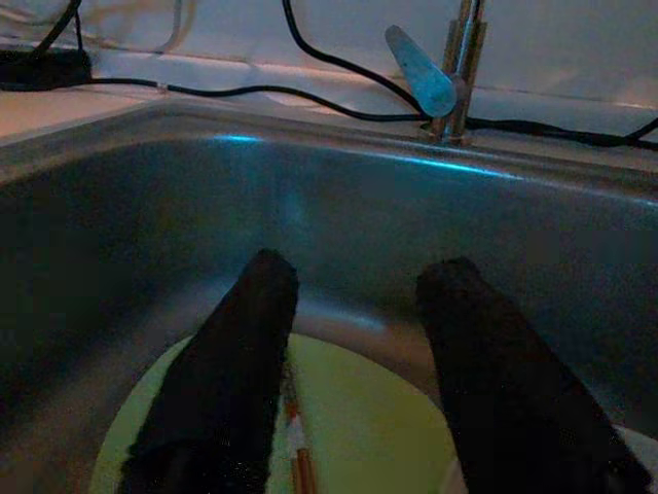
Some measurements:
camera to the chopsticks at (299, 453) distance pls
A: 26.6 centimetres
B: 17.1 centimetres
A
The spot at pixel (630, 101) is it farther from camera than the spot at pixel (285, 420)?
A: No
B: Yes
B
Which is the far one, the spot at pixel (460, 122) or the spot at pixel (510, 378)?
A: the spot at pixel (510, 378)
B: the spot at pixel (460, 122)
B
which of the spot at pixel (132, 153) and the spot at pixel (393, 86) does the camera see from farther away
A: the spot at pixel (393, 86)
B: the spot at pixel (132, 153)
A
